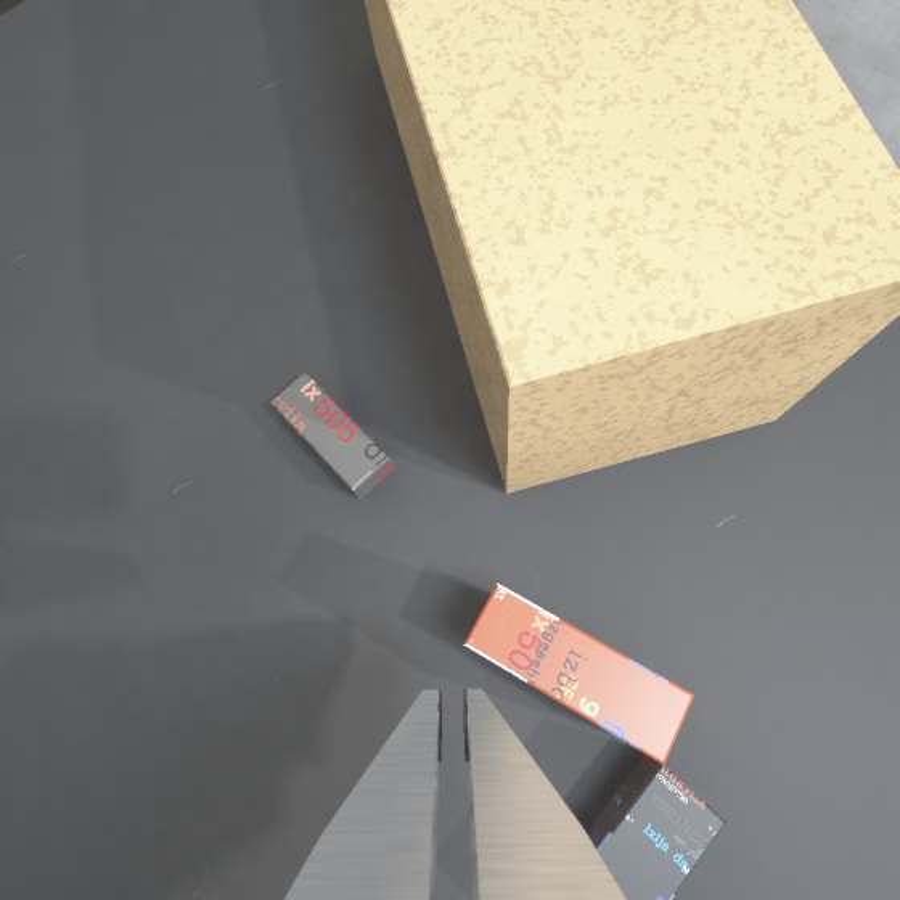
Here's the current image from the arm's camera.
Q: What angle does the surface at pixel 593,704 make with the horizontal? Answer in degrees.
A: 0 degrees
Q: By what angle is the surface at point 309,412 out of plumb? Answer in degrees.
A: 90 degrees
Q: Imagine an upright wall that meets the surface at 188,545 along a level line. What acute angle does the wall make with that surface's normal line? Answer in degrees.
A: 0 degrees
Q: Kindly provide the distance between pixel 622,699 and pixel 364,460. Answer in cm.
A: 12.7 cm
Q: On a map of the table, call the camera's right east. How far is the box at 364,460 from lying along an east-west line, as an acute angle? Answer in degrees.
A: 46 degrees
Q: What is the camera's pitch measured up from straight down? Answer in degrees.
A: 19 degrees
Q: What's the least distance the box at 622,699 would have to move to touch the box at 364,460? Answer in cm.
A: 6.7 cm
